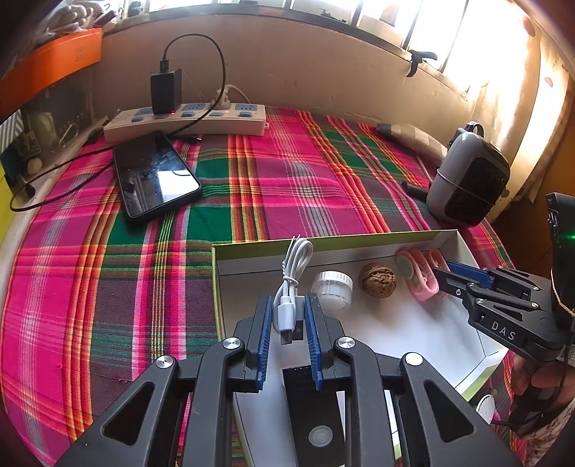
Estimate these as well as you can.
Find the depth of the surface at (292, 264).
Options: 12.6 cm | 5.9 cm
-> 12.6 cm
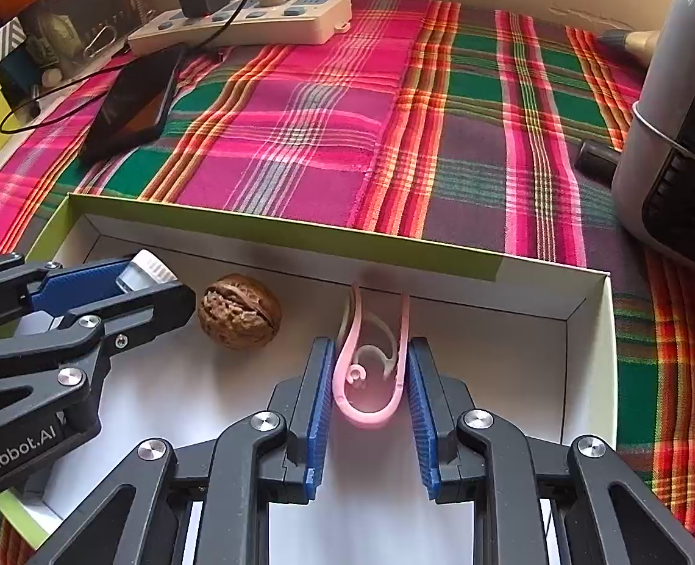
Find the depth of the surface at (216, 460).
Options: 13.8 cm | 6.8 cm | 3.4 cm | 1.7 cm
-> 6.8 cm
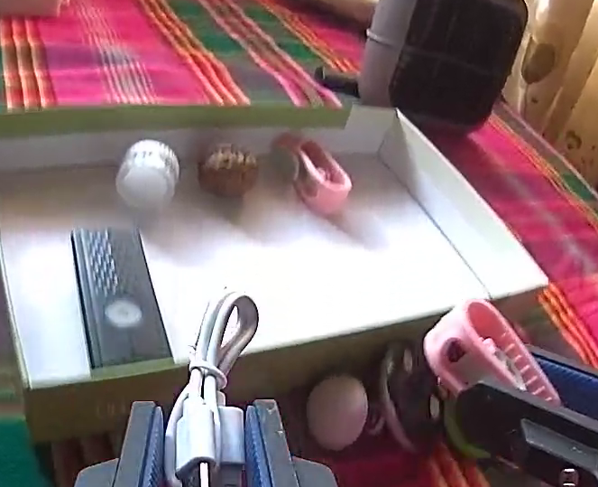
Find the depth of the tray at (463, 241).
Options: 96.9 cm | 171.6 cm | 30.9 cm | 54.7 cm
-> 30.9 cm
